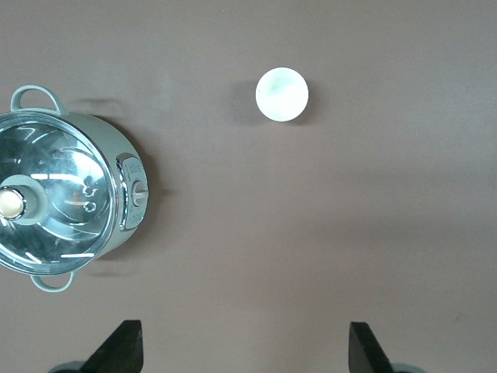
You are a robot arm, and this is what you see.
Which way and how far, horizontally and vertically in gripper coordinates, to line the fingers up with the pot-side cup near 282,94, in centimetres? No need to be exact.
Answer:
Right: 3cm and up: 20cm.
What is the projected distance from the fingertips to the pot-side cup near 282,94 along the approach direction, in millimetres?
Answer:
383mm.
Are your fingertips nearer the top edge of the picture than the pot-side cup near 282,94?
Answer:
No.
